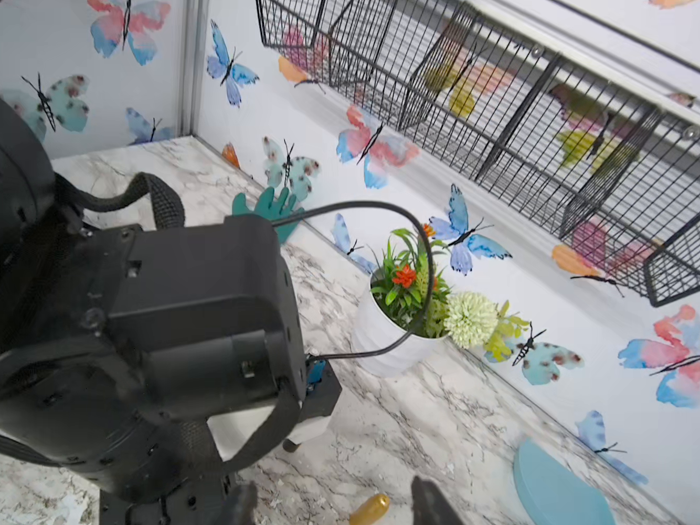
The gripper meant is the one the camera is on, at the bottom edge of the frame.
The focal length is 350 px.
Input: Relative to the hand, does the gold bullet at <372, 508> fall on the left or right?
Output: Right
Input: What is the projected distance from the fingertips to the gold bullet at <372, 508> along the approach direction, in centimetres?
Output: Around 16.1 cm
